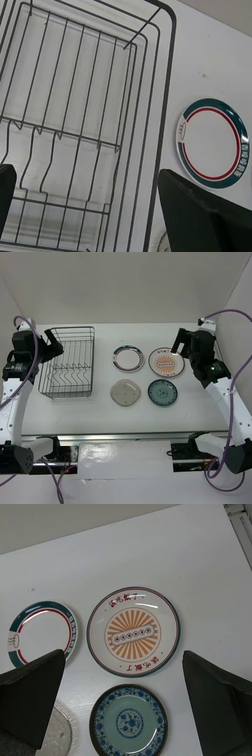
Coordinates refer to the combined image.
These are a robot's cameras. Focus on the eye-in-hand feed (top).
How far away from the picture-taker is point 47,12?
0.446m

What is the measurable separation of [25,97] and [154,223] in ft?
0.992

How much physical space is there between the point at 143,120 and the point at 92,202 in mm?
174

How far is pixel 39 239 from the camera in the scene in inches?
14.58

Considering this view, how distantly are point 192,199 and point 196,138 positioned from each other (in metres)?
0.451

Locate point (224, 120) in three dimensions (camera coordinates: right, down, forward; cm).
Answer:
(20.2, -1.1, 57.4)

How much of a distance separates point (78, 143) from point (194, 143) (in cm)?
23.3

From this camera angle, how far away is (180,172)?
0.503 metres

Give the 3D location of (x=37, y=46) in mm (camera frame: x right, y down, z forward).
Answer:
(-146, -131, 430)

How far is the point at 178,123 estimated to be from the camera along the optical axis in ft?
1.700

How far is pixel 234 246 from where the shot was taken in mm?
69

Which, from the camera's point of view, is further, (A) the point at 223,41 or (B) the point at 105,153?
(A) the point at 223,41

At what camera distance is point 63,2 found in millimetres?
437

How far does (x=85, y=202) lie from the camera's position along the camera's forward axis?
412mm

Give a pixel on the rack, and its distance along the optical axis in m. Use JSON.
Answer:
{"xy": [170, 59], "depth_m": 0.483}

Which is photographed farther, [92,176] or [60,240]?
[92,176]

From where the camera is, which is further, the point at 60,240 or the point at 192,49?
the point at 192,49

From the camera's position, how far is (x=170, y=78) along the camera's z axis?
1.618ft
